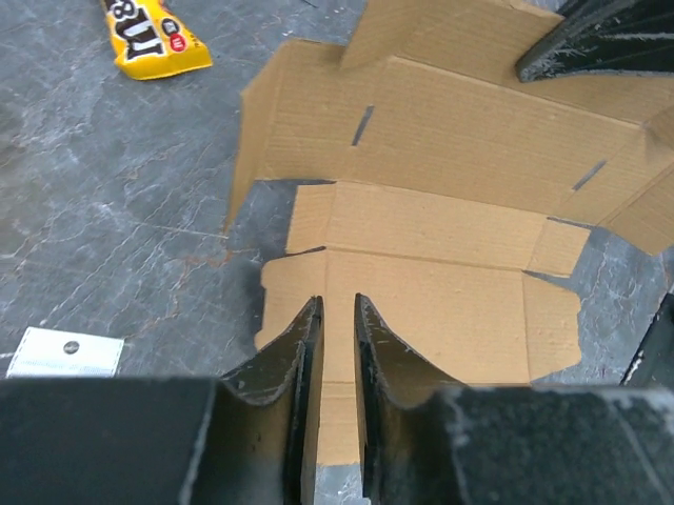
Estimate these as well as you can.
For horizontal centring in the image, the yellow candy packet has to move to the right.
From the camera's view, relative to the yellow candy packet, the cardboard @ 453,158 is on the right.
For the cardboard @ 453,158 versus the yellow candy packet in the camera frame, the vertical direction is down.
